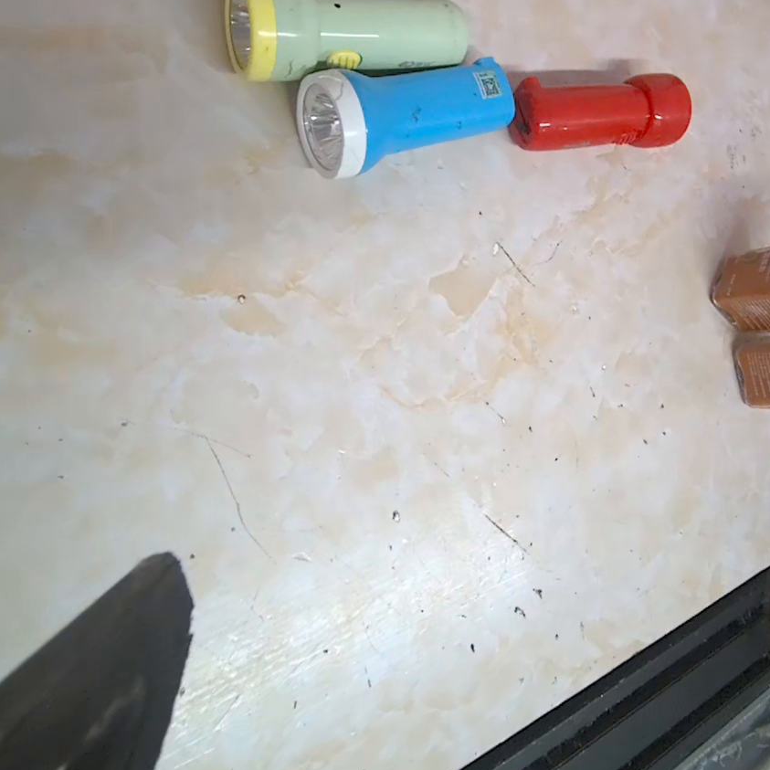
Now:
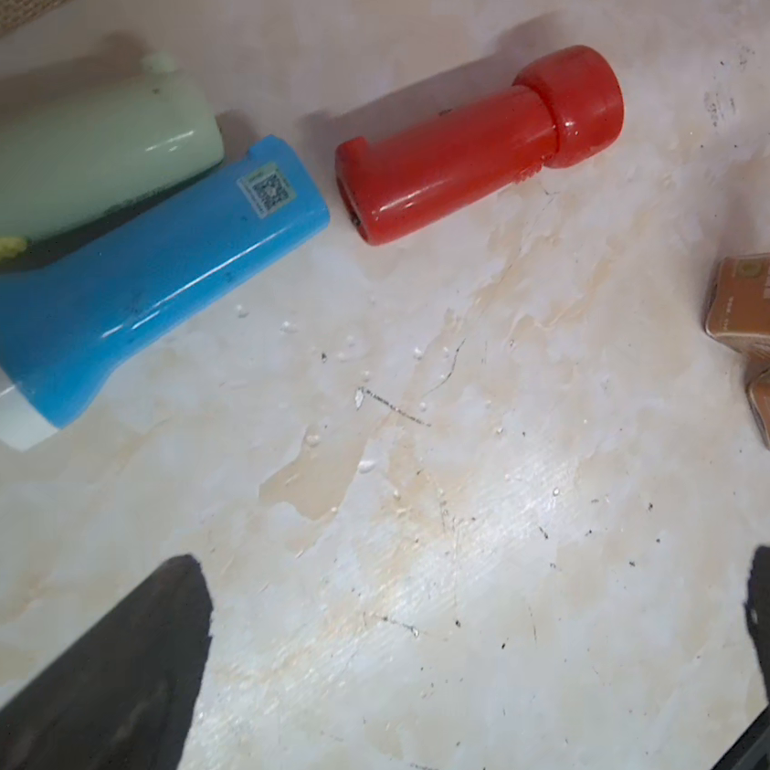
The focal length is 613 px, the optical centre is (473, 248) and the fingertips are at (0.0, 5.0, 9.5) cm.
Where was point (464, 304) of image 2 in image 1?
[566, 216]
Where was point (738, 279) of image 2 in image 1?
[739, 264]
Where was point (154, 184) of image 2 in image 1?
[427, 61]
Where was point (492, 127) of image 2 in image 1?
[611, 102]
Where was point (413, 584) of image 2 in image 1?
[507, 387]
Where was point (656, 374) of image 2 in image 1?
[676, 315]
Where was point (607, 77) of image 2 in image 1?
[685, 97]
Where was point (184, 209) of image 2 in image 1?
[446, 76]
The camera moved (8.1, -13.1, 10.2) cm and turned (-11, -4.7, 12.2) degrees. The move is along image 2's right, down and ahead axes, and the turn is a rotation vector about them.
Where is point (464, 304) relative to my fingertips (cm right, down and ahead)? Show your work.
In image 1: (566, 216)
Lens distortion: small
Corrected for the turn = (566, 216) rotated by (11, 4.7, -12.2) degrees = (600, 69)
Parallax in y = 69 - 304 = -235 px
Pixels from centre = 69 - 248 = -179 px
Depth = (focal length × move down - pixels from centre × move ahead) / parallax = (613 × (-13.1) - (-179) × 10.2) / (-235) = (-8030.3 - (-1825.8)) / (-235) = -6204.5 / (-235) = 26.4 cm
Right of the camera ≈ -0.4 cm
Down from the camera ≈ 2.2 cm
From the fingertips = (right, down, depth) - fingertips = (-0.4, 2.2, 26.4) - (0.0, 5.0, 9.5) = (-0.4, -2.8, 16.9) cm
Between the fingers? no
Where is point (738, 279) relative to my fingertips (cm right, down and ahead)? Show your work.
In image 1: (739, 264)
Lens distortion: small
Corrected for the turn = (739, 264) rotated by (11, 4.7, -12.2) degrees = (792, 78)
Parallax in y = 78 - 279 = -201 px
Pixels from centre = 78 - 248 = -170 px
Depth = (focal length × move down - pixels from centre × move ahead) / parallax = (613 × (-13.1) - (-170) × 10.2) / (-201) = (-8030.3 - (-1734)) / (-201) = -6296.3 / (-201) = 31.3 cm
Right of the camera = (x - centre x) × depth / focal length = (738 - 473) × 31.3 / 613 = 13.5 cm
Down from the camera = (y - centre y) × depth / focal length = (279 - 248) × 31.3 / 613 = 1.6 cm
From the fingertips = (right, down, depth) - fingertips = (13.5, 1.6, 31.3) - (0.0, 5.0, 9.5) = (13.5, -3.4, 21.8) cm
Between the fingers? no
